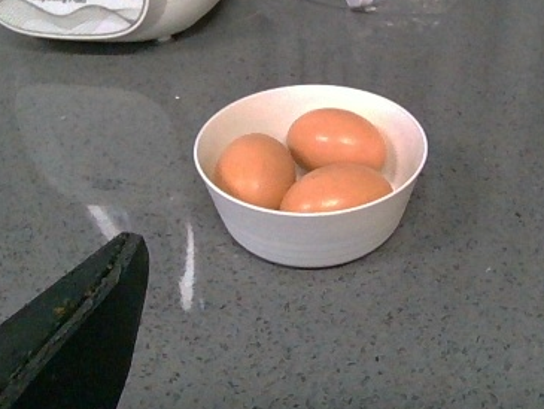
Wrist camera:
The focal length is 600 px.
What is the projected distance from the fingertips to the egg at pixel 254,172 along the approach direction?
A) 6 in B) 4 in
A) 6 in
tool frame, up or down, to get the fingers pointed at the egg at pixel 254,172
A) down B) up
A) down
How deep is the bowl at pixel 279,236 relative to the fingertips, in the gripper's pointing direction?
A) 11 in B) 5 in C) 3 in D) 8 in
B) 5 in
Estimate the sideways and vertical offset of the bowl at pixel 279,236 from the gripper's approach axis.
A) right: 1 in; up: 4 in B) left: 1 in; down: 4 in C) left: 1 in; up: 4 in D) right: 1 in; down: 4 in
B) left: 1 in; down: 4 in
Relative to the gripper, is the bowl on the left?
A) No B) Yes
B) Yes
